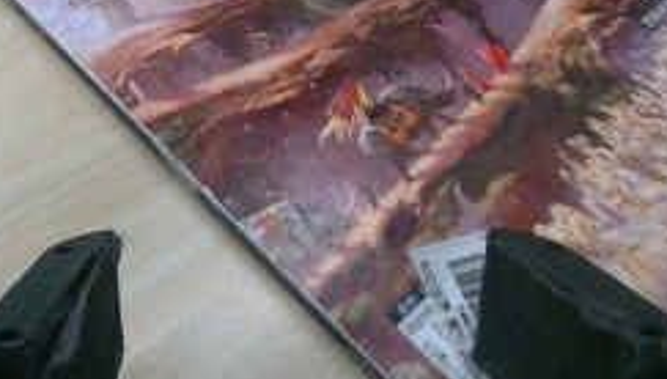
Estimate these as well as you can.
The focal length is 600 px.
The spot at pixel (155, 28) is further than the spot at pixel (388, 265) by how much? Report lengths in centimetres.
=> approx. 2.9 cm
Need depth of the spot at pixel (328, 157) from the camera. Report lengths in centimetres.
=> approx. 14.5 cm
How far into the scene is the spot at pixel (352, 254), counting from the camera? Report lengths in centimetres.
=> approx. 13.3 cm
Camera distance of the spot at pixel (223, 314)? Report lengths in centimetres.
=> approx. 12.5 cm
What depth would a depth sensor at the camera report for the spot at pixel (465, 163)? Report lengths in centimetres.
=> approx. 15.2 cm
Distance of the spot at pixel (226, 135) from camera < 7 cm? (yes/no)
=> no
